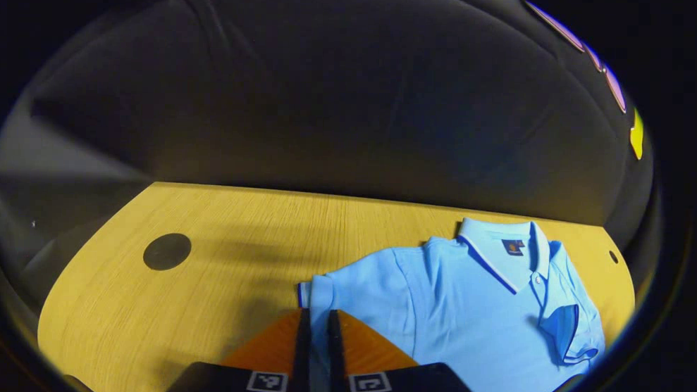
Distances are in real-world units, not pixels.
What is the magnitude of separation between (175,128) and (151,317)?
8.57 inches

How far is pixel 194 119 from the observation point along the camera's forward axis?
0.592 ft

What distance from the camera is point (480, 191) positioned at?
0.886 feet

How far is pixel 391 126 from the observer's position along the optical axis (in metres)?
0.200

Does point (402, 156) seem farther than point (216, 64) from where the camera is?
Yes

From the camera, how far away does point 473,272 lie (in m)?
0.200

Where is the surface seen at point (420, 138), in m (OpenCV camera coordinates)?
(0.072, -0.065, 0.210)

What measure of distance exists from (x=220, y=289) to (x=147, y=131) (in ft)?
0.737

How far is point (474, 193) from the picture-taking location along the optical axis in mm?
272

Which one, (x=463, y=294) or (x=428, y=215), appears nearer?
(x=463, y=294)

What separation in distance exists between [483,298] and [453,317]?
0.048 m

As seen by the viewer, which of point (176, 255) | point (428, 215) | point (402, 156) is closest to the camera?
point (176, 255)

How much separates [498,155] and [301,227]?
243 millimetres

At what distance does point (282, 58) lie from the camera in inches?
5.60

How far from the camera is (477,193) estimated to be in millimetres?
273

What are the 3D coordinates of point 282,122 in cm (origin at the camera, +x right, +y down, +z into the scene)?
(-6.0, -8.0, 19.6)

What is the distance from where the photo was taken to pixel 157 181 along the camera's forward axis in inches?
9.84

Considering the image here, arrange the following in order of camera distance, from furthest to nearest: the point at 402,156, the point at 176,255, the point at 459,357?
1. the point at 402,156
2. the point at 176,255
3. the point at 459,357

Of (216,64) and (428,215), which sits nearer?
(216,64)

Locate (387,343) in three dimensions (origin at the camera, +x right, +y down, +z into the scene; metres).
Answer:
(0.022, 0.081, 0.087)

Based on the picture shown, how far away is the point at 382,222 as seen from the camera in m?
0.252

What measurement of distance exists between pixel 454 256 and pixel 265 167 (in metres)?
0.237

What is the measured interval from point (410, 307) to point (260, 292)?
0.123 meters
